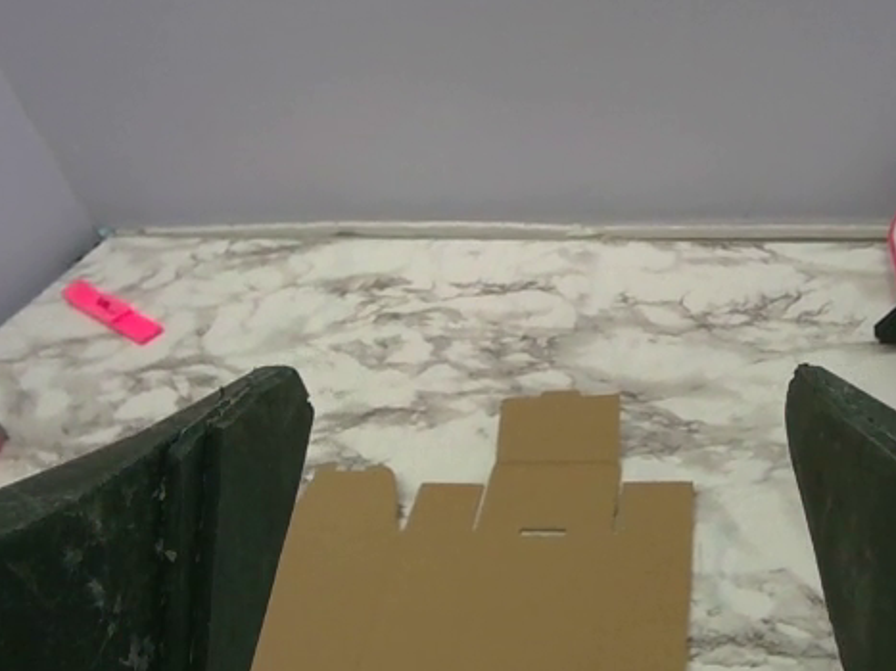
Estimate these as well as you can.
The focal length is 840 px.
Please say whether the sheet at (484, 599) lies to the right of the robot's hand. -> no
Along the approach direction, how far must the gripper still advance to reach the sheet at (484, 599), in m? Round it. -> About 0.09 meters along the axis.
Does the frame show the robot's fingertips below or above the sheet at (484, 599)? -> The robot's fingertips appear above the sheet at (484, 599) in the frame.
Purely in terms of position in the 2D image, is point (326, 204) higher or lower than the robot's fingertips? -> In the 2D image, point (326, 204) appears higher than the robot's fingertips.
